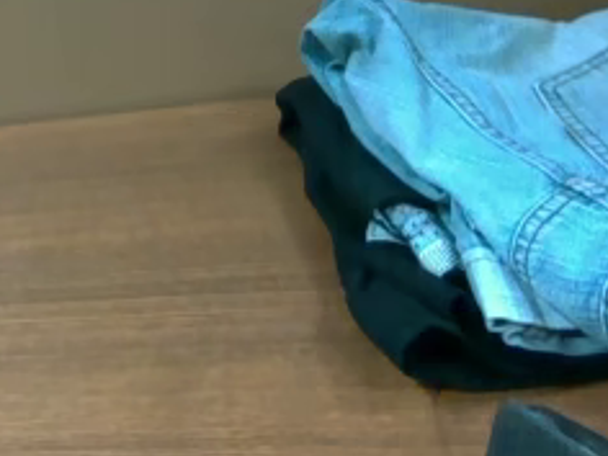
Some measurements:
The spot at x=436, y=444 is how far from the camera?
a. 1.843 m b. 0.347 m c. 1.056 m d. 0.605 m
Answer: b
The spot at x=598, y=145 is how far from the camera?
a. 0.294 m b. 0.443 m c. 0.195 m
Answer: b
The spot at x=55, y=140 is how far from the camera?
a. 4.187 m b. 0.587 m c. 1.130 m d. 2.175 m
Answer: b
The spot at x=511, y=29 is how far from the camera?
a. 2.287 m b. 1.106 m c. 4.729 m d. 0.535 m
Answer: d
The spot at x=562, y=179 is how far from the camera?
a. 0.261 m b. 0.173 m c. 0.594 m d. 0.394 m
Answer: d
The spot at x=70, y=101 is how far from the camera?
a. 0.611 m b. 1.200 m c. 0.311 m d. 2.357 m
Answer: a
